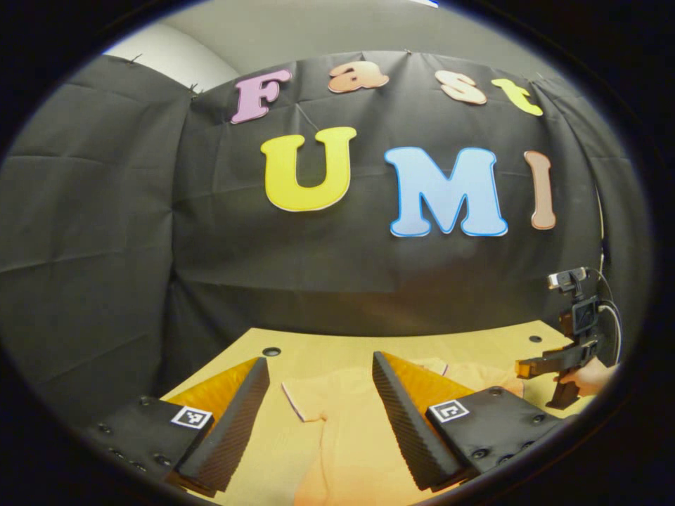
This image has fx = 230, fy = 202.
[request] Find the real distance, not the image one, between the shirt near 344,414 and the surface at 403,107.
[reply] About 106.0cm.
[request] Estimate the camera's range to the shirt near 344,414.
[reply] About 35.1cm.
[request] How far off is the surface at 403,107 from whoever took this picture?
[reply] About 64.8cm.
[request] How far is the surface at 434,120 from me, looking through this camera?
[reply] About 63.2cm.
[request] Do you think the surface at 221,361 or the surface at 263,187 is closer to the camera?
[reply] The surface at 221,361.
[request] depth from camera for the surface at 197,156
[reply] About 84.6cm.
